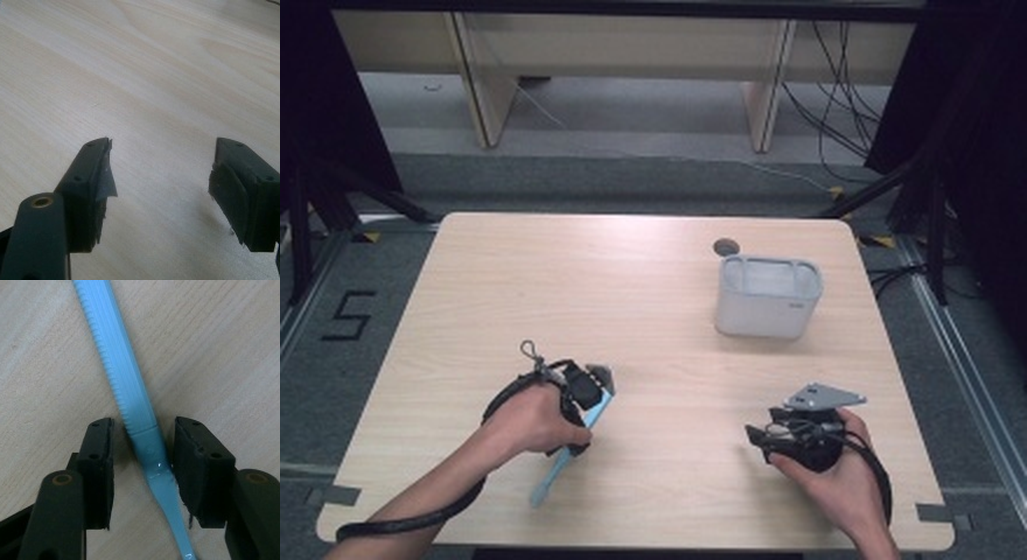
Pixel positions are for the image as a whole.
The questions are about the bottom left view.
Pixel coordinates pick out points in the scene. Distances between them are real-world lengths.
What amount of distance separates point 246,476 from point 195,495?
0.015 metres

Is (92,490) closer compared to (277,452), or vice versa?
(92,490)

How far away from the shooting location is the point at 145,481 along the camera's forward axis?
0.108 m

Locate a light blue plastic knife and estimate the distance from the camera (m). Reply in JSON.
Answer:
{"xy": [112, 344], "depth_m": 0.090}

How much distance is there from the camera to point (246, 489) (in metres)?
0.063

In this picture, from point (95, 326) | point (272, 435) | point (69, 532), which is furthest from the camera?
point (272, 435)

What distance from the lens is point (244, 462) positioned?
11.5 cm

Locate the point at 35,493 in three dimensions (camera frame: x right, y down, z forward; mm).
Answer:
(-48, 33, 112)

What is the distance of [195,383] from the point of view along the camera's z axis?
104 mm

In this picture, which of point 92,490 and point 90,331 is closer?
point 92,490

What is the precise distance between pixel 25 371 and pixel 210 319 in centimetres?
7.6

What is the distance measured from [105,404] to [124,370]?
1.8 cm

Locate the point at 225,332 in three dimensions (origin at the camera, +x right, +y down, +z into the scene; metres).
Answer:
(0.033, -0.034, 0.100)

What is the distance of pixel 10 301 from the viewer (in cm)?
9.1

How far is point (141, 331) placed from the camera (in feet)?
0.320

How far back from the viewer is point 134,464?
0.103 metres

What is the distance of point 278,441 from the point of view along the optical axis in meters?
0.113

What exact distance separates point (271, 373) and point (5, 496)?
0.127 meters
